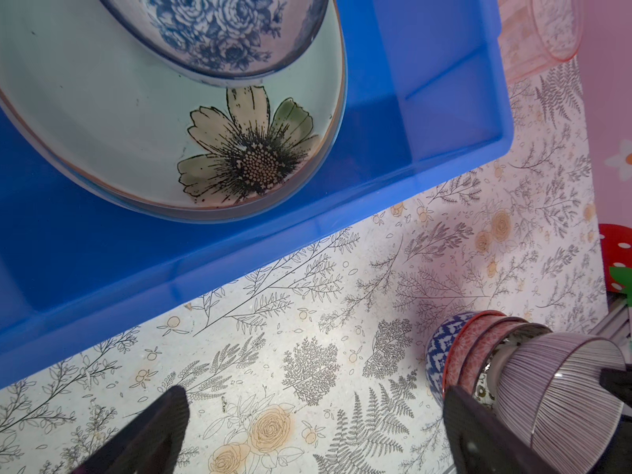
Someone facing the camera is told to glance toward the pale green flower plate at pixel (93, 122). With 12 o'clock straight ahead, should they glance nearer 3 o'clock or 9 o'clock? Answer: 3 o'clock
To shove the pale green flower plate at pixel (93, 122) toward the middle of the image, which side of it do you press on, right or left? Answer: left
